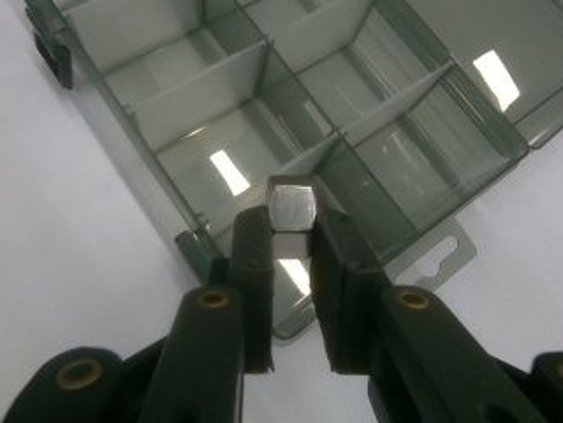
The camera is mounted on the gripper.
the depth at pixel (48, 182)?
16.3 cm
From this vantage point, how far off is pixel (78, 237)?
16.0 cm
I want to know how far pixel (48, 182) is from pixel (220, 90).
8.7 cm
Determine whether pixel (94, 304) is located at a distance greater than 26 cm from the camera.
nope
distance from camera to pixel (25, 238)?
15.5 cm
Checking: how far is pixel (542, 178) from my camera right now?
21.0 cm
